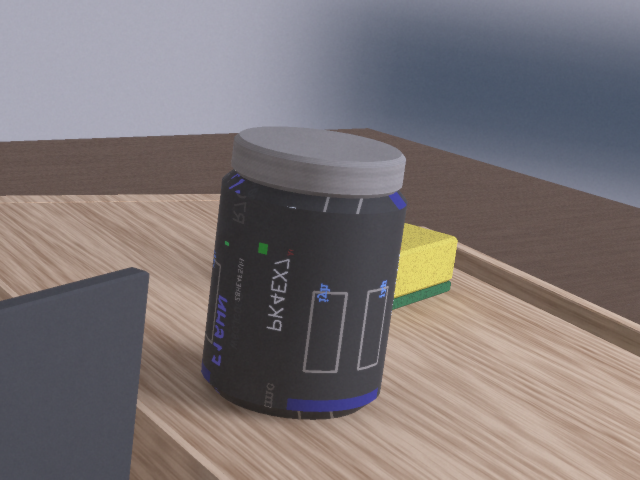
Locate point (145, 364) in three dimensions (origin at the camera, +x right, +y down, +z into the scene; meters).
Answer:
(-0.077, 0.055, 0.629)

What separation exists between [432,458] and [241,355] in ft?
0.287

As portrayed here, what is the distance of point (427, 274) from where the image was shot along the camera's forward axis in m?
0.779

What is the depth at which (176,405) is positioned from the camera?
586mm

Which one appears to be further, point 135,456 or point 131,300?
point 135,456

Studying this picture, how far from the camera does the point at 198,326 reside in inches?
27.15

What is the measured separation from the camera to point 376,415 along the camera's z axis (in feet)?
1.980

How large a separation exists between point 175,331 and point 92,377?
201 mm

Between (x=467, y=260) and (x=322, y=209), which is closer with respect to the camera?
(x=322, y=209)

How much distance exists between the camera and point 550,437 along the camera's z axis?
0.604 m

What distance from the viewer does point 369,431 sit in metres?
0.585

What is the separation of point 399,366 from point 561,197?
17.920ft

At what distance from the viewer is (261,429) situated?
0.572m

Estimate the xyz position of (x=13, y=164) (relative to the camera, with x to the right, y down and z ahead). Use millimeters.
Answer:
(-1144, -282, 5336)

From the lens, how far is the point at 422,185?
19.406 feet

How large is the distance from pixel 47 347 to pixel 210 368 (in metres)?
0.151

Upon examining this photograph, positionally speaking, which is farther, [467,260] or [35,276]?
[467,260]
